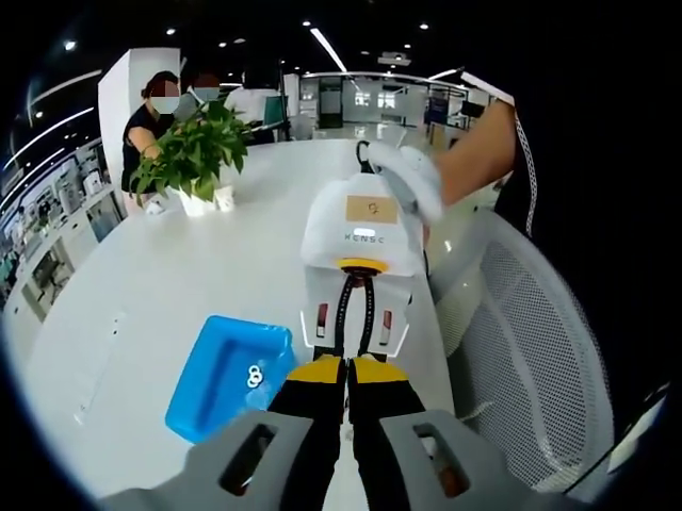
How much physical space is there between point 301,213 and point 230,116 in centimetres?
35.9

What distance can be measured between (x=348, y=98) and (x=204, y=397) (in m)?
6.236

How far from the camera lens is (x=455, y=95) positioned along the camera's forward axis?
4.251m

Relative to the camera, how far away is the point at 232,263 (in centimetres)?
41.4

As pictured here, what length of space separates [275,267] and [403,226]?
34.0 cm

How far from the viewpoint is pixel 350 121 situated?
5.136m

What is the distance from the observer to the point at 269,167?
0.954 metres

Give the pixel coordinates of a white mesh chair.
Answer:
[533,351]

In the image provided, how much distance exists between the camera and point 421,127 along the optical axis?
197.31 inches

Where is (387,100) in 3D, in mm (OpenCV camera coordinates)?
(1084, -4006, 4709)

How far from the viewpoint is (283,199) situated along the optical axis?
25.55 inches

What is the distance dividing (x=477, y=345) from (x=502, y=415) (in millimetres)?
116

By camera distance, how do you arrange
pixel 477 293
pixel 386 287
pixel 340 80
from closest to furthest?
pixel 386 287 < pixel 477 293 < pixel 340 80

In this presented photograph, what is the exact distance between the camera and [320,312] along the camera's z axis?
0.543 feet

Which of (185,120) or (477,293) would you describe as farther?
(185,120)

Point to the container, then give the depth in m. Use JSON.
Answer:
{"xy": [217, 383], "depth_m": 0.223}

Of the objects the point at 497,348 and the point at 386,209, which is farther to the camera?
the point at 497,348

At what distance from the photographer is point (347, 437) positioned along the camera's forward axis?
0.187 metres

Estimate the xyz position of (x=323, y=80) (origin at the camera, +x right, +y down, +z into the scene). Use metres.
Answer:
(-0.558, -4.517, 4.459)
